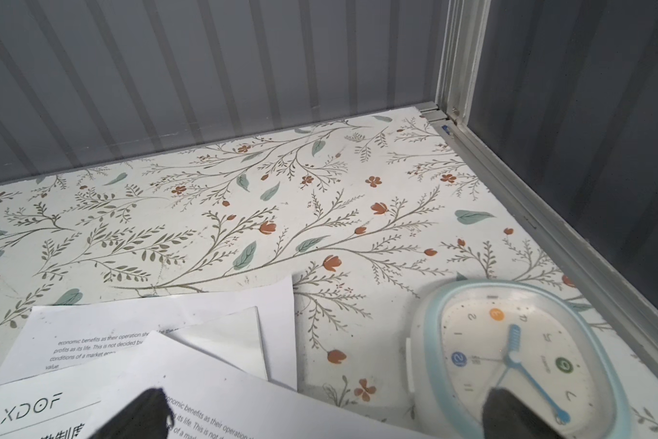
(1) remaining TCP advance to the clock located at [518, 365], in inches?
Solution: 2.1 in forward.
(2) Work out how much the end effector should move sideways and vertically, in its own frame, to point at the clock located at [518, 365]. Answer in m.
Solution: Aligning the claw with the clock located at [518, 365] in gripper coordinates takes 0.099 m to the right and 0.049 m down.
